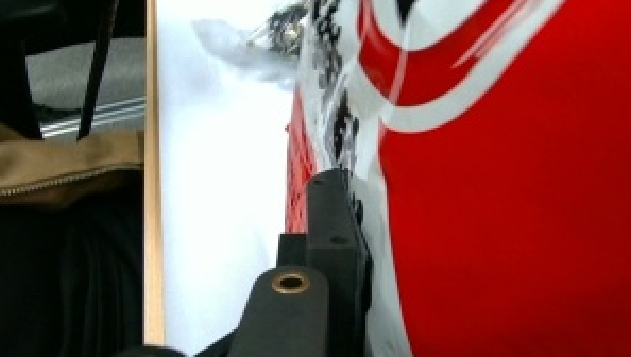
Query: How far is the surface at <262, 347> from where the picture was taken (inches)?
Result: 2.4 inches.
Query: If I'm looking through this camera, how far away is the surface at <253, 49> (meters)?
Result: 0.366 meters.
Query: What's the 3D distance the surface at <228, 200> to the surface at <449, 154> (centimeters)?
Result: 23.0 centimeters.
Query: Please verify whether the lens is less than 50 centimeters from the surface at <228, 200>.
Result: Yes.
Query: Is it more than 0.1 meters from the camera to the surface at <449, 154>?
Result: No.
